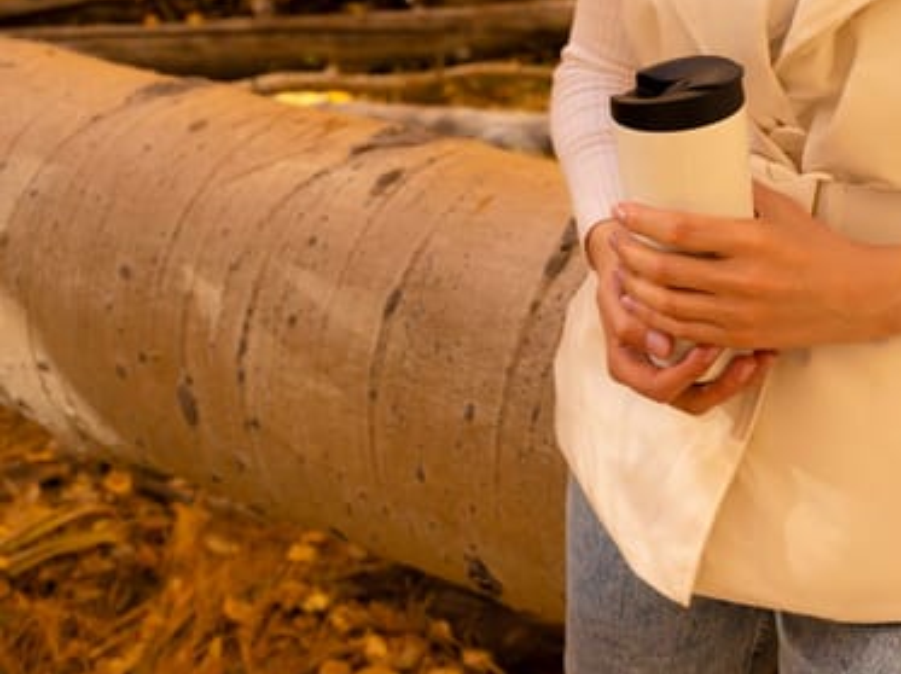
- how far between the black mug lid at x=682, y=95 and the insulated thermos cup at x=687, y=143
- about 0.03 meters
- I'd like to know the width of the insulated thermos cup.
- about 0.08 meters
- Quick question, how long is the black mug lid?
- about 0.08 meters
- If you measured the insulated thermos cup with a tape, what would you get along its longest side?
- about 0.19 meters
